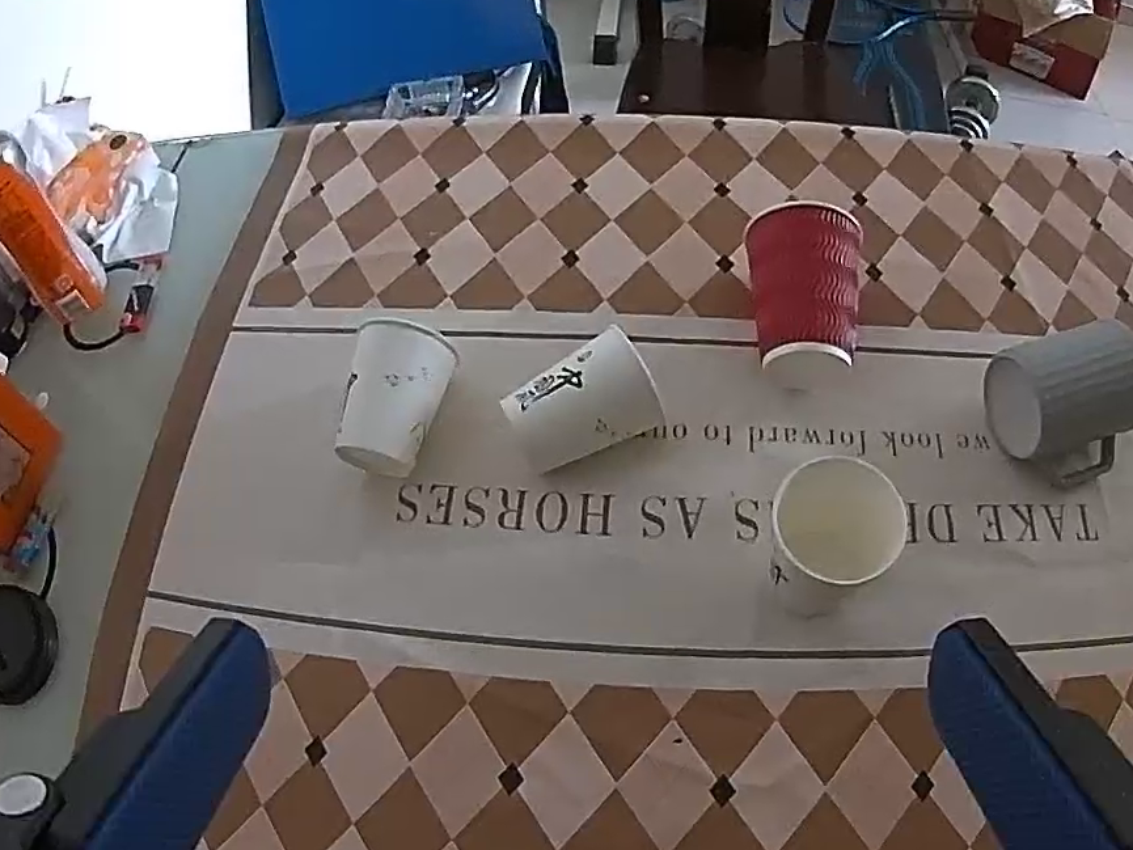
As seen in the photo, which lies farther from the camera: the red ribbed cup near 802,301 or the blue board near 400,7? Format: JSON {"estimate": "blue board"}
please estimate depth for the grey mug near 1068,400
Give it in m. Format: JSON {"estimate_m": 0.465}
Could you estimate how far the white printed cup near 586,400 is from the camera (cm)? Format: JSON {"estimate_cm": 49.7}
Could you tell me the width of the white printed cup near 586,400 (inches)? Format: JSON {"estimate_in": 2.4}
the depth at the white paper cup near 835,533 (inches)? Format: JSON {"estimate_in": 17.1}
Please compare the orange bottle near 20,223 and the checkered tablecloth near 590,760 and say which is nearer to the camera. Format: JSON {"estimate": "checkered tablecloth"}
